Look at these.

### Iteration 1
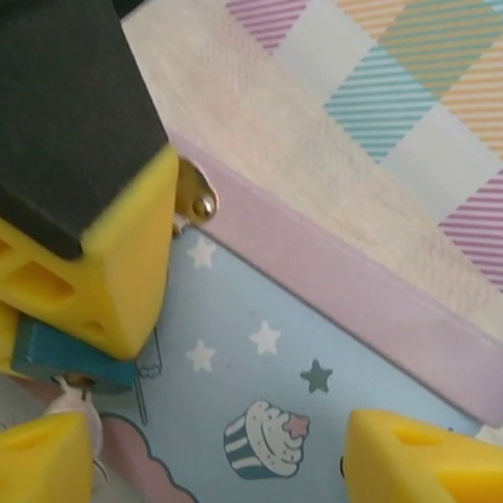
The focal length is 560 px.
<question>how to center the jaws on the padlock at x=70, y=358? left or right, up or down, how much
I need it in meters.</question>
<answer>left 0.027, up 0.007</answer>

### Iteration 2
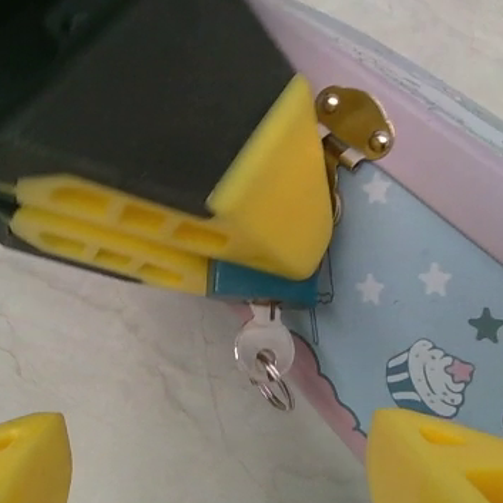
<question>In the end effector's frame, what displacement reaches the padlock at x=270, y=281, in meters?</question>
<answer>right 0.012, up 0.009, forward 0.036</answer>
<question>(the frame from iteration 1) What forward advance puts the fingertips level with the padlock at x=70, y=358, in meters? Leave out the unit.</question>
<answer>0.013</answer>

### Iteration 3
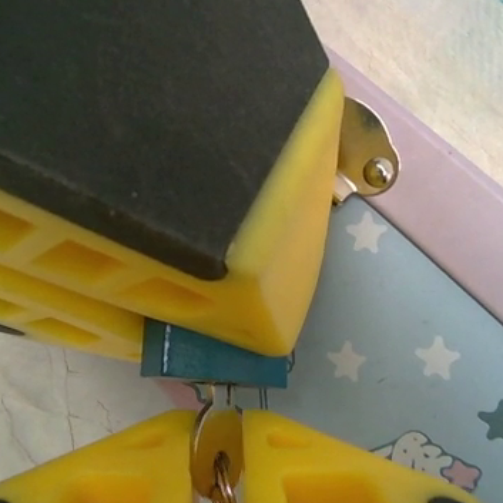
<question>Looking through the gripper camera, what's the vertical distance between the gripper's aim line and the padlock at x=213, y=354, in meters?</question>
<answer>up 0.022</answer>
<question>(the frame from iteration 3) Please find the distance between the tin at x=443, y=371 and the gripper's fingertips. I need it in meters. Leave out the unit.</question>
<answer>0.039</answer>
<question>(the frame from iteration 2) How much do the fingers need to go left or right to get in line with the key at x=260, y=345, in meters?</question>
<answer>right 0.009</answer>
